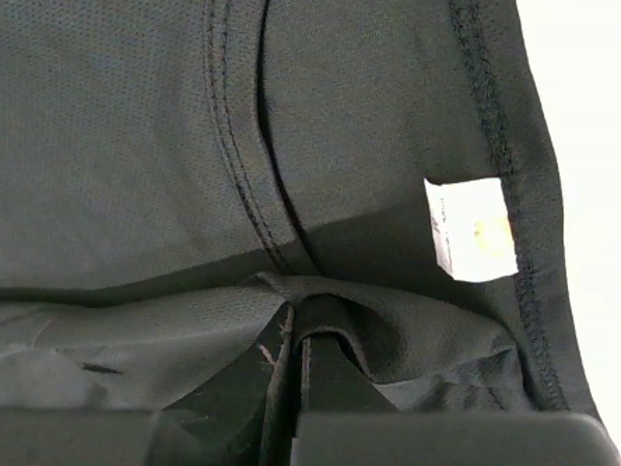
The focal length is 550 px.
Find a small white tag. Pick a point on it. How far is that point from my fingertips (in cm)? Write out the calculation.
Where the fingertips would meet: pixel (302, 314), depth: about 14.9 cm
Small white tag: pixel (469, 212), depth: about 14.9 cm
Forward = object depth - fingertip depth = 14.9 - 14.9 = 0.0 cm
Right of the fingertips: about 4.5 cm
Down from the fingertips: about -2.8 cm
Straight-line distance = sqrt(forward^2 + right^2 + down^2) = sqrt(0.0^2 + 4.5^2 + (-2.8)^2) = 5.3 cm
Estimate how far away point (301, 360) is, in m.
0.107
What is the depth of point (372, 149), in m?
0.151
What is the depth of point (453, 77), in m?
0.133
